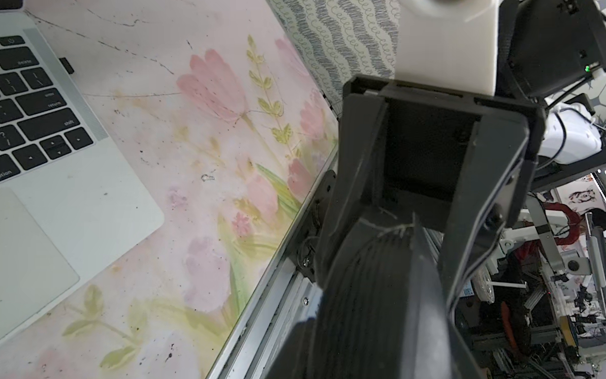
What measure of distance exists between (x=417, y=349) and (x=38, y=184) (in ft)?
1.127

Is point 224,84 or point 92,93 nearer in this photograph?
point 92,93

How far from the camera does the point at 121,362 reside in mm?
341

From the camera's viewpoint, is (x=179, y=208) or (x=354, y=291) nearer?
(x=354, y=291)

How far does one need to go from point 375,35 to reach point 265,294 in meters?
0.524

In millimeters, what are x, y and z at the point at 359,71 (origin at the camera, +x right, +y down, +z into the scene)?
(130, -254, 754)

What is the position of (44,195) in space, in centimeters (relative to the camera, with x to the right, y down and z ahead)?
(-20.0, 0.1, 32.1)

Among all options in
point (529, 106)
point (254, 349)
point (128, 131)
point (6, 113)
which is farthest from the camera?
point (254, 349)

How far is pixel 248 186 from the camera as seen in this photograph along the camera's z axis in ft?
1.641

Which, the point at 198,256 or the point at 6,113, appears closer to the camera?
the point at 6,113

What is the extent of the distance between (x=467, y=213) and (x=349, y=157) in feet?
0.170

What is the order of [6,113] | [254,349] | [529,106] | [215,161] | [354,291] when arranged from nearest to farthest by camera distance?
1. [354,291]
2. [529,106]
3. [6,113]
4. [254,349]
5. [215,161]

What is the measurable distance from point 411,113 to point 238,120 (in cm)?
39.7

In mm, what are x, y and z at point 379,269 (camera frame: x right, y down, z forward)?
(16, 15, 72)

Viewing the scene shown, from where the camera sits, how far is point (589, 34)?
15.8cm

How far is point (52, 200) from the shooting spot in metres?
0.324

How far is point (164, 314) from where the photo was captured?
0.375m

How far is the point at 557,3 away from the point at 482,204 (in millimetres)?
142

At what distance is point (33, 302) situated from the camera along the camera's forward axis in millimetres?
301

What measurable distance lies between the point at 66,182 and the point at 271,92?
13.16 inches

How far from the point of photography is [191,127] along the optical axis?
0.454 m

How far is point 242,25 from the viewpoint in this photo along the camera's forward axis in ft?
1.923

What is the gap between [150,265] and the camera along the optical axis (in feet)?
1.239
